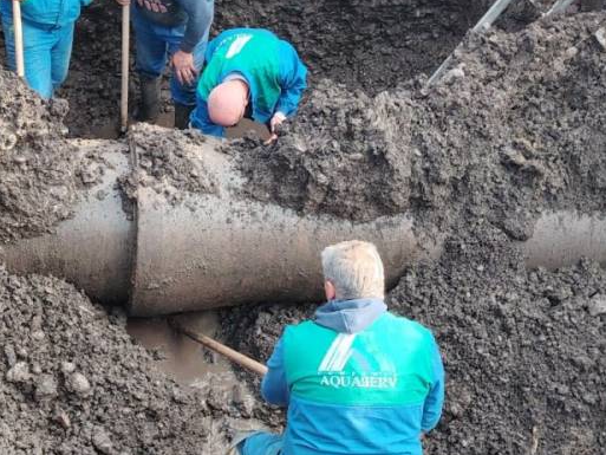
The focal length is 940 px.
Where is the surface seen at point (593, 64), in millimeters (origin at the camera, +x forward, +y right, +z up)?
(4474, 1357, 764)

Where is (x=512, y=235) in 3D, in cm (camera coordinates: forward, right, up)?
(432, 94, -4)

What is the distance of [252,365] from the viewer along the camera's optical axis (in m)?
4.00

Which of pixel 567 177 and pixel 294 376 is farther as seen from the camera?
pixel 567 177

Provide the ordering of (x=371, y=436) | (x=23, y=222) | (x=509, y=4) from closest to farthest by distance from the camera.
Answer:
1. (x=371, y=436)
2. (x=23, y=222)
3. (x=509, y=4)

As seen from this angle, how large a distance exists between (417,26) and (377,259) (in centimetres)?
347

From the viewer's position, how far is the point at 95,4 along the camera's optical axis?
5.66 m

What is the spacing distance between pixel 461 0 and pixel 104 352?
143 inches

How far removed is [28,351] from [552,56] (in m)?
2.78

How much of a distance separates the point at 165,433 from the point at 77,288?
0.74 metres

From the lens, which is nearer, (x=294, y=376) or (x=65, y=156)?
(x=294, y=376)

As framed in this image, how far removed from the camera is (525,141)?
4375 mm

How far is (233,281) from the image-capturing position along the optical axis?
13.7 ft

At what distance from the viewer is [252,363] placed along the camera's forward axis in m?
4.02

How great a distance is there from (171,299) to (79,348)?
0.49m

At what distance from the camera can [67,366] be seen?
376cm

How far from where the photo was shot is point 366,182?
4.14m

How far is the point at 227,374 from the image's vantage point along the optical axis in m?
4.32

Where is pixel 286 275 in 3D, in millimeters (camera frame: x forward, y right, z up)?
(4217, -76, -217)

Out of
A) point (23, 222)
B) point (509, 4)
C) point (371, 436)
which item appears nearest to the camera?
point (371, 436)

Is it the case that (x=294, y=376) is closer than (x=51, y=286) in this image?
Yes

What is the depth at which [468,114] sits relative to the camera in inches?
171

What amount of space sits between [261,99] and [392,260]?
1.19m
